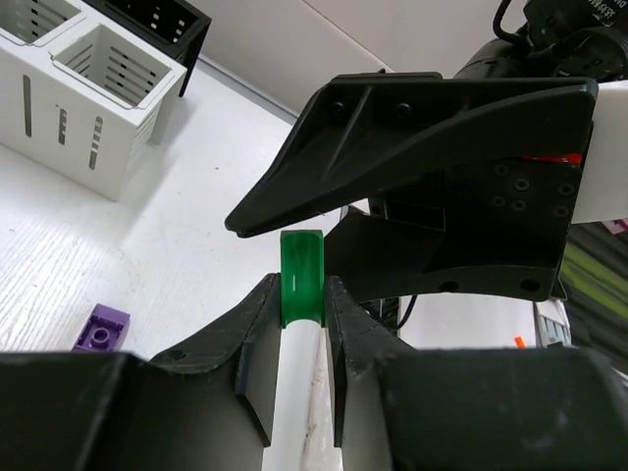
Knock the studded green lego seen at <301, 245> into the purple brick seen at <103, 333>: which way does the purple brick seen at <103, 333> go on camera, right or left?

Left.

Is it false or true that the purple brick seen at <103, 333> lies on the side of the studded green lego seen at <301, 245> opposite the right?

True.

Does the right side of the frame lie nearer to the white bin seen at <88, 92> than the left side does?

No.

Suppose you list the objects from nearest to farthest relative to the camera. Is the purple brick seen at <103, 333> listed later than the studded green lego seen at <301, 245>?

Yes.

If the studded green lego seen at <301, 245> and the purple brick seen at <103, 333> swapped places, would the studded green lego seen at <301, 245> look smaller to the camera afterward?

Yes.

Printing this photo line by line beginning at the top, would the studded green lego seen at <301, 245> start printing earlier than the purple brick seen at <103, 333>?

Yes.

